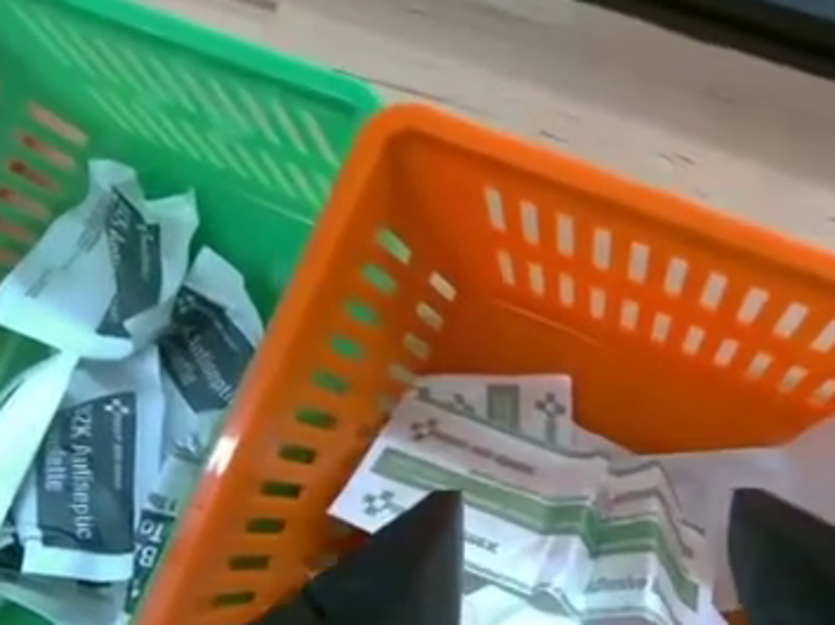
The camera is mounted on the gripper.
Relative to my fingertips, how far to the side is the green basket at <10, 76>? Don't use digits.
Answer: left thirteen centimetres
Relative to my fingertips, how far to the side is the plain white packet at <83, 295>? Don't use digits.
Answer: left twelve centimetres
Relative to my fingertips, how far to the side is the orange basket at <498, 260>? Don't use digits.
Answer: left two centimetres
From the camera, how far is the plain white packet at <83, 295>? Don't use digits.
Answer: eighteen centimetres
